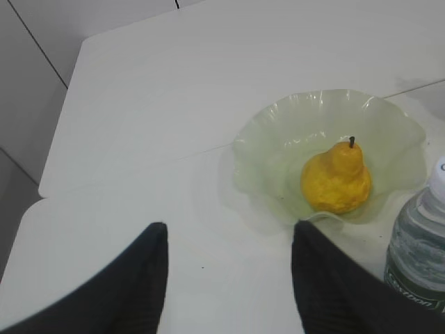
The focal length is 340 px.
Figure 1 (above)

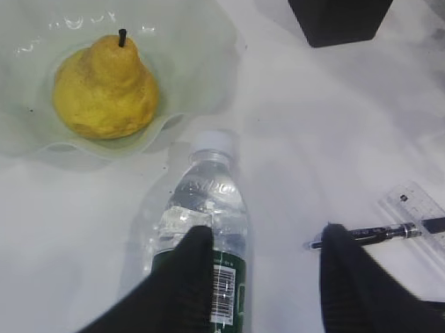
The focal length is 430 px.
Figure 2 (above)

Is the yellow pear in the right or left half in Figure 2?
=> left
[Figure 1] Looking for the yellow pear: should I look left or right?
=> right
